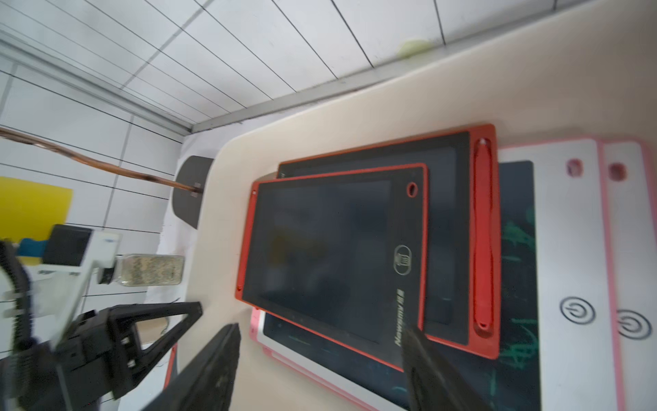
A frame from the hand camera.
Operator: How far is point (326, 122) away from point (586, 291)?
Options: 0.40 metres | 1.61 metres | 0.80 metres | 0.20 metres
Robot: 0.20 metres
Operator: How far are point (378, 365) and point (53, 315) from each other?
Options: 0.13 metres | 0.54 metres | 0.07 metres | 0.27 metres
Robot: 0.27 metres
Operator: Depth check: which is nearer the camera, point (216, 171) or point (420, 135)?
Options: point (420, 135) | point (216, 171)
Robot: point (420, 135)
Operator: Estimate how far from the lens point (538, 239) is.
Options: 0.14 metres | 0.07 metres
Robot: 0.14 metres
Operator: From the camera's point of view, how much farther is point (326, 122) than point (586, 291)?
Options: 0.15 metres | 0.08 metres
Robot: 0.08 metres
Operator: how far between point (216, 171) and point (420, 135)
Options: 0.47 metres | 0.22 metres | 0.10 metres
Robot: 0.22 metres
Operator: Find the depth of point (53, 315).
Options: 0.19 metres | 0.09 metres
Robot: 0.19 metres
